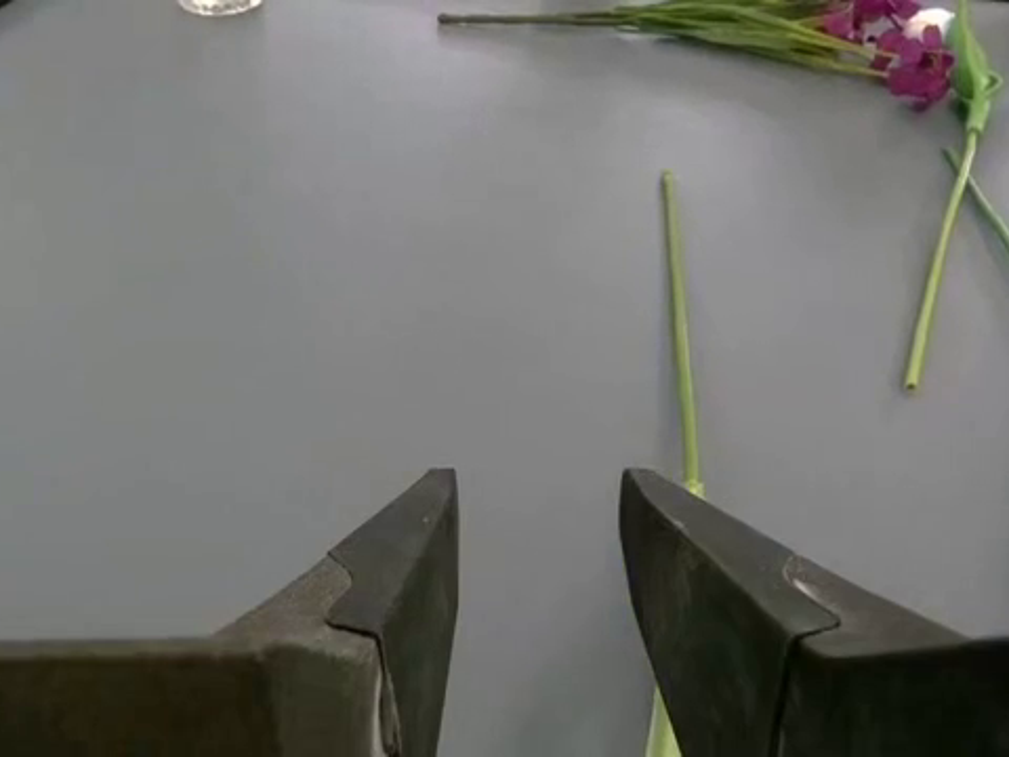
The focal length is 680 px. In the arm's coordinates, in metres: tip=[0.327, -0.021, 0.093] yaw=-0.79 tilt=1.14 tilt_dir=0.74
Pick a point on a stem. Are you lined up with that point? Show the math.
Stem: at (972, 135)
Where the gripper would land, going straight down: (490, 717)
Gap right in the image ≈ 0.261 m
Gap up in the image ≈ 0.286 m
Image right, in the arm's axes = (cos(yaw), sin(yaw)) = (cos(-0.79), sin(-0.79)) = (0.704, -0.710)
Image up, in the arm's axes = (-sin(yaw), cos(yaw)) = (0.710, 0.704)
Move = gap right × image right + gap up × image up = 0.261 × (0.704, -0.710) + 0.286 × (0.710, 0.704) = (0.387, 0.016) m
Goal = tip + move = (0.327, -0.021) + (0.387, 0.016) = (0.714, -0.005) m
Distance to move = √(0.387² + 0.016²) = 0.387 m
Lined up (within 0.02 m)? 0.387 ≥ 0.02, so no
